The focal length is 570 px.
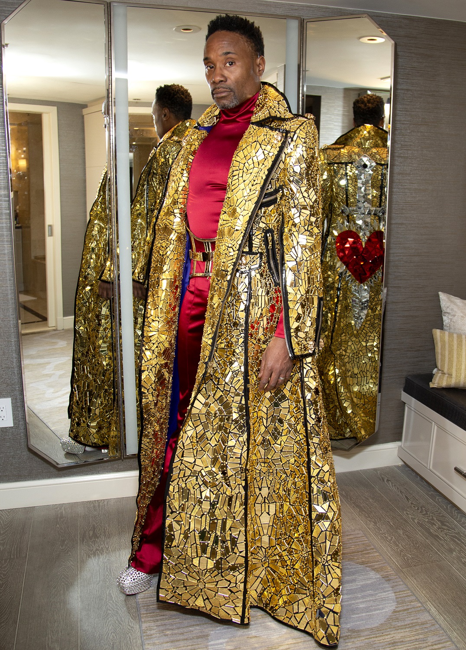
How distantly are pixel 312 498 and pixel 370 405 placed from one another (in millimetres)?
989

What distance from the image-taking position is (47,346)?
7.41 ft

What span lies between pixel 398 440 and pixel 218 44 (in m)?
2.09

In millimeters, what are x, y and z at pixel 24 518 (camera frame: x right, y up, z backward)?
(-875, -812, -2381)

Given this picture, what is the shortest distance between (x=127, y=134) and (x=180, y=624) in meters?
1.76

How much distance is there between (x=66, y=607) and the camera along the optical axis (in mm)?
1884

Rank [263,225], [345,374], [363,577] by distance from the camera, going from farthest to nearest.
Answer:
1. [345,374]
2. [363,577]
3. [263,225]

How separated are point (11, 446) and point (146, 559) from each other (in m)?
0.82

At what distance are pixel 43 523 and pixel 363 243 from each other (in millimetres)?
1784

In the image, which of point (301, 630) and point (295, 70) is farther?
point (295, 70)

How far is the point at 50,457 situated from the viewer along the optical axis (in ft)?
7.87

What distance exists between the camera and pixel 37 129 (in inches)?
82.9

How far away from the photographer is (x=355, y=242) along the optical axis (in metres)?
2.43

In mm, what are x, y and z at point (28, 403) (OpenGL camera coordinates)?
(-832, -318, -2311)

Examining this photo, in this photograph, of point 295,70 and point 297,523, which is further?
point 295,70

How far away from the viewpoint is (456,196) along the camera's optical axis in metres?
2.68

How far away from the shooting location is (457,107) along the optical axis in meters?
2.59

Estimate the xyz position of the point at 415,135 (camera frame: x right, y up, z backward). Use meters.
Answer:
(0.82, 0.85, -2.55)

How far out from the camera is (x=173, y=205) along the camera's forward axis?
1.78 m

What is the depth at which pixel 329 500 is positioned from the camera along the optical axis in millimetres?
1708

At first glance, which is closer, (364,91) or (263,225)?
(263,225)

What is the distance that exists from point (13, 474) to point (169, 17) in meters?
1.95

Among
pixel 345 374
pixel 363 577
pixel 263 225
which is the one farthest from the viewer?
pixel 345 374
